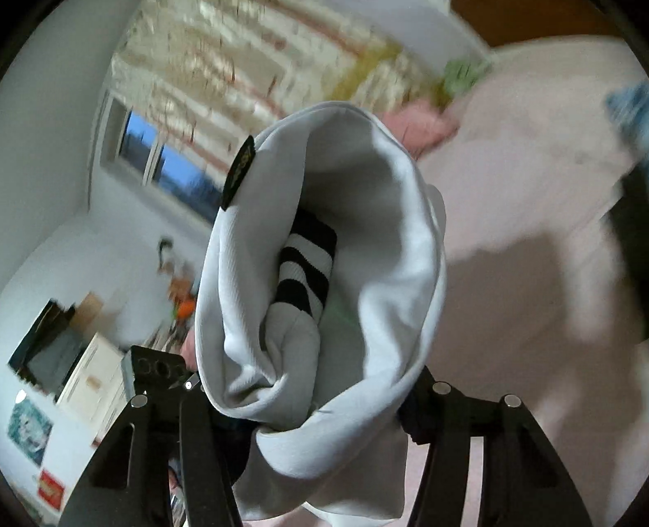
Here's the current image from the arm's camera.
Prompt: How far does the black-and-white striped cuff seen at (305, 267) lie from the point of view of this shot (inches)?
Response: 4.0 inches

Prompt: What's the distance from my viewpoint to the surface at (276, 438) (inches)?
Response: 2.5 inches

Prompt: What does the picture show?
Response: A gripper holds up a bunched white garment with a black-and-white striped part, above a pale pink bed in a tilted view of a bedroom.

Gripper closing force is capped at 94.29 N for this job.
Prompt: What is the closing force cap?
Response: The closing force is capped at 94.29 N.

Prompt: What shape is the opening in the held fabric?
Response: It is a rounded, elongated oval that narrows toward the gripper.

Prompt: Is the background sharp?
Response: No, it's somewhat soft and blurry.

Prompt: What's the camera's distance to the surface at (226, 277) (inches)?
Response: 2.9 inches

Prompt: the surface at (181, 140) vs the surface at (219, 406), which is further away
Response: the surface at (181, 140)

